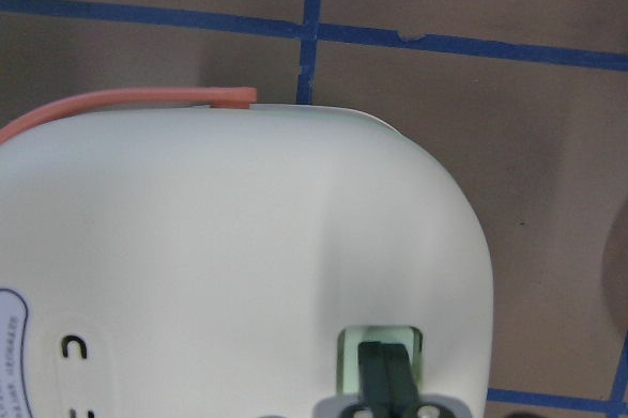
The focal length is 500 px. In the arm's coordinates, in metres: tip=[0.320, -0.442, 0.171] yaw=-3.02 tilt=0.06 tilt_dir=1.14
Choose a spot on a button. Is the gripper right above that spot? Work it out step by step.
Button: at (349, 364)
Spot straight below the gripper: (370, 236)
Gap right in the picture ≈ -0.010 m
Gap up in the picture ≈ 0.006 m (measured in the arm's xy plane; from this camera angle, the point appears below the landing spot)
Picture right, in the arm's axes = (cos(yaw), sin(yaw)) = (cos(-3.02), sin(-3.02)) = (-0.993, -0.121)
Picture up, in the arm's axes = (-sin(yaw), cos(yaw)) = (0.121, -0.993)
Move = gap right · picture right + gap up · picture up = -0.010 · (-0.993, -0.121) + 0.006 · (0.121, -0.993) = (0.011, -0.005) m
New position = tip + move = (0.320, -0.442) + (0.011, -0.005) = (0.331, -0.447) m
Length of the move = √(0.011² + (-0.005)²) = 0.012 m
Lined up (within 0.02 m)? 0.012 < 0.02, so yes
